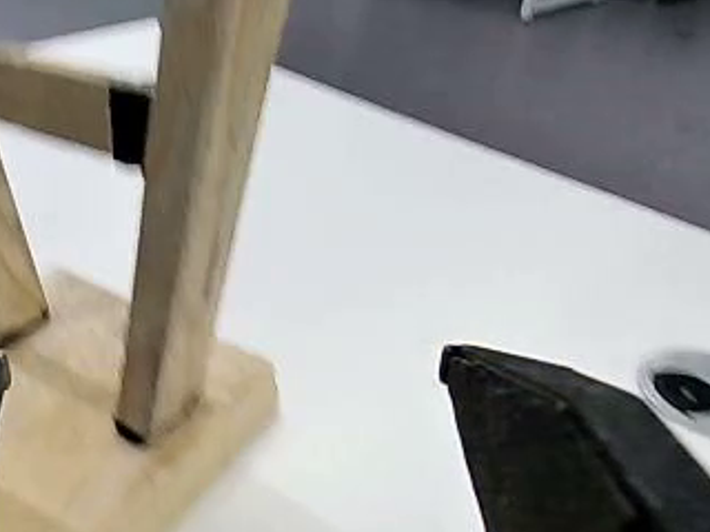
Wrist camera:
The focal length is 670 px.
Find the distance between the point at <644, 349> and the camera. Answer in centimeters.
35.4 centimeters
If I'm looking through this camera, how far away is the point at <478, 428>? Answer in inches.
3.5 inches
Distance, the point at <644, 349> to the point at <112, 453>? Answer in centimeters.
25.8 centimeters
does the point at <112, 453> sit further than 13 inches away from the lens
no
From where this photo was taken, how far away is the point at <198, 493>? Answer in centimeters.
24.3 centimeters
